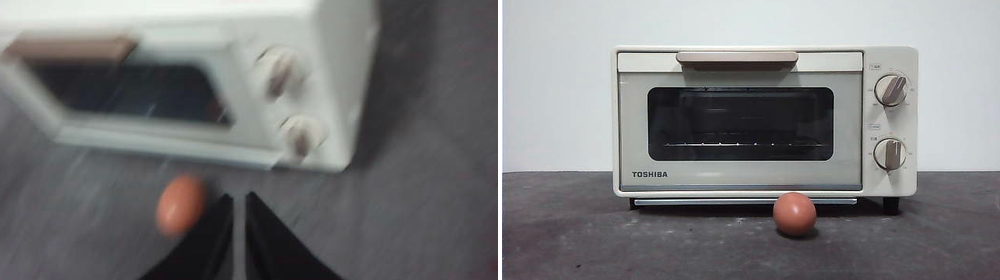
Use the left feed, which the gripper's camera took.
### How far are the fingers' ends from the oven near (181, 34)?
Right now, the oven near (181, 34) is 0.214 metres from the gripper tips.

### Compute the depth of the egg near (179, 206) in camera coordinates.
Looking through the camera, the egg near (179, 206) is about 0.395 metres away.

### In this picture, the egg near (179, 206) is left of the gripper or right?
Horizontally, the egg near (179, 206) is offset from the gripper to the left.

